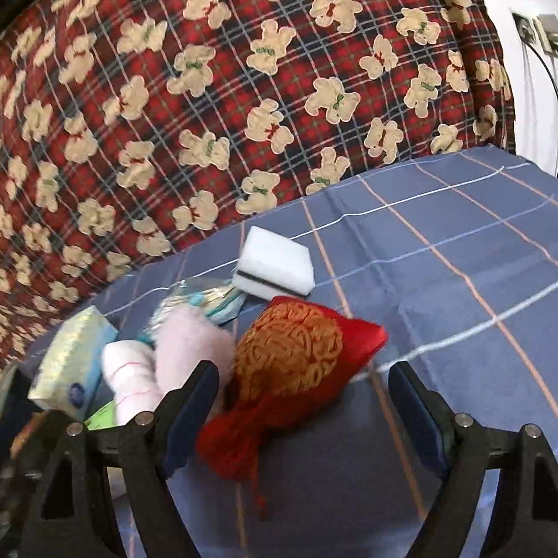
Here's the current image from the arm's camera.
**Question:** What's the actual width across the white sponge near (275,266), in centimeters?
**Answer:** It measures about 5.7 cm.

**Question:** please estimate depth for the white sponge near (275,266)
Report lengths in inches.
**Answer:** Its depth is about 7.3 in.

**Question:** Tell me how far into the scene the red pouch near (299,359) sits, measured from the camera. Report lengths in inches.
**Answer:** Looks like 5.2 in.

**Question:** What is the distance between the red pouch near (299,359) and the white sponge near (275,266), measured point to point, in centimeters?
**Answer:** About 7.7 cm apart.

